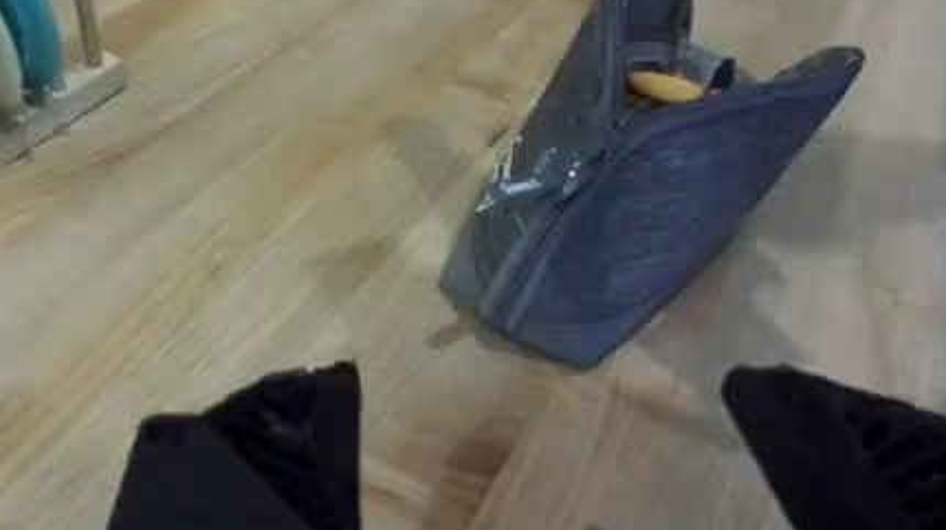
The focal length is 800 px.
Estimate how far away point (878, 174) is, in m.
0.46
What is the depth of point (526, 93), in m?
0.47
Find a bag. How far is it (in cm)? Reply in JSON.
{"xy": [658, 161], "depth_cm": 30.5}
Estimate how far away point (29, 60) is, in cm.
35.3
